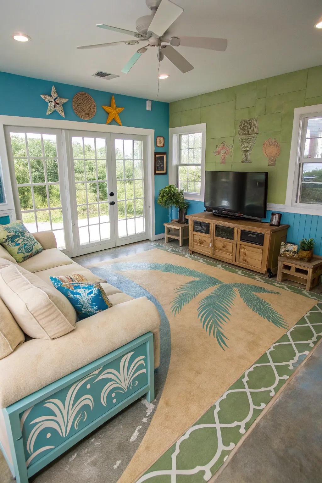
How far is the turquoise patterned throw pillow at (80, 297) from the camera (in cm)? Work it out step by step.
Endpoints: (50, 276), (82, 319)
Actual span ≈ 33.9 cm
Span in pixels = √((82 - 50)² + (319 - 276)²) = 54 px
Focal length ≈ 280 px
Depth = focal length × actual span / span in pixels = 280 × 33.9 / 54 = 175.8 cm
